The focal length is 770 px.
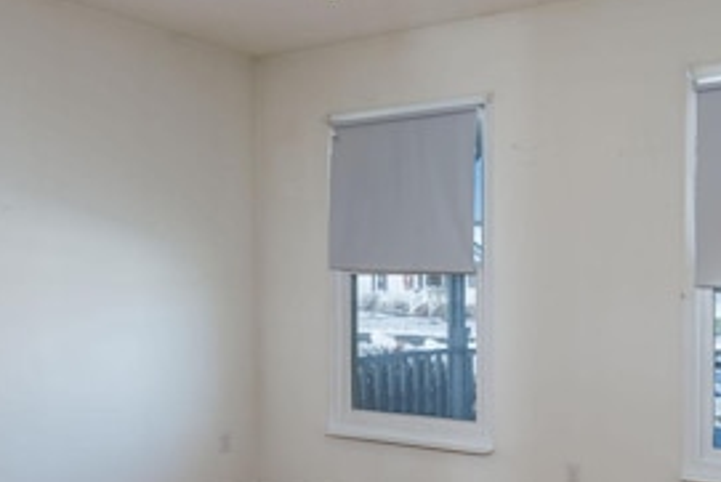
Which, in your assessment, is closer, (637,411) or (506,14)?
(637,411)

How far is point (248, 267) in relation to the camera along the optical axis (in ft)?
15.8

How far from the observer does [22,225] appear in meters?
3.88

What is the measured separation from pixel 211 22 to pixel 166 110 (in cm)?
52

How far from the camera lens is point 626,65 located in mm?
3331

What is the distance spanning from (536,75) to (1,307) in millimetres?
2583

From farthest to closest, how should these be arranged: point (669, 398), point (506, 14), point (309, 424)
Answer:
point (309, 424) > point (506, 14) > point (669, 398)

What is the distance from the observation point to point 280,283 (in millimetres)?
4710

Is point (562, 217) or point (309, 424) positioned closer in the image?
point (562, 217)

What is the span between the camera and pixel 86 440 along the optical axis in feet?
13.1

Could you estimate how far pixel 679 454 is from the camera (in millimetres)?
3023

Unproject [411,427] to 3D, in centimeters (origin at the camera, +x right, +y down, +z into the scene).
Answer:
(28, 101, 411)

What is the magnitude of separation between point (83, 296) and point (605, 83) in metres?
2.65

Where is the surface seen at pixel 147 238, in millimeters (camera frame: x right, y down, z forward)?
(-1039, 17, 4337)

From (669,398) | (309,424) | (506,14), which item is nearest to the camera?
(669,398)

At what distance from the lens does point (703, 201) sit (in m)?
3.04

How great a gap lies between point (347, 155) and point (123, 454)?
6.28 feet

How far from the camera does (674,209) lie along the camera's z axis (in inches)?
123

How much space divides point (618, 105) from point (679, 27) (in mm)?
401

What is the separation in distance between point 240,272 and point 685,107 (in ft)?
8.90

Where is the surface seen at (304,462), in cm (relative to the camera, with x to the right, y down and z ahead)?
(-31, 129, 451)

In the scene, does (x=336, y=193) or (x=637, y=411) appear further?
(x=336, y=193)

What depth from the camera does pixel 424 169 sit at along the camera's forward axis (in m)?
4.02
